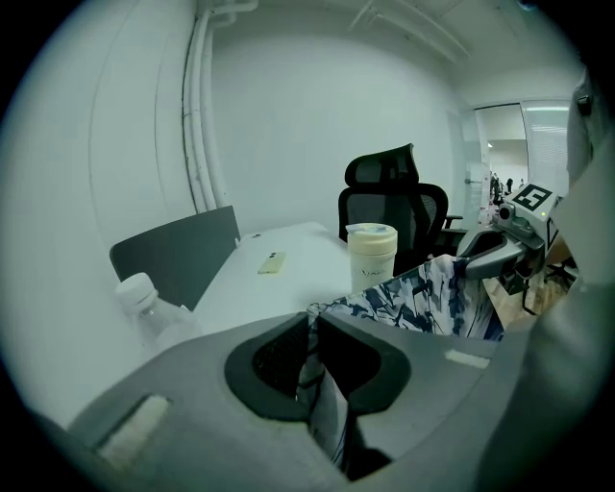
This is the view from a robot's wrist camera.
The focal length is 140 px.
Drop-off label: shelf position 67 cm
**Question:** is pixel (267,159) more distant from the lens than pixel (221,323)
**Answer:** yes

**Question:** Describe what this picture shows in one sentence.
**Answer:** A fisheye view from a gripper shows it holding a blue-and-white patterned item near a white table with a cream-coloured cup on it, with chairs and a plastic bottle nearby in a white room.

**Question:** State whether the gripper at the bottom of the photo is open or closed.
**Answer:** Closed on a patterned item

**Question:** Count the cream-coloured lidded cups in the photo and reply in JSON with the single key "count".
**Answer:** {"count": 1}

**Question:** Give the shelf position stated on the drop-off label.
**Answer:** 67 cm

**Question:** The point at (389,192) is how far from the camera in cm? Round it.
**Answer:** 51

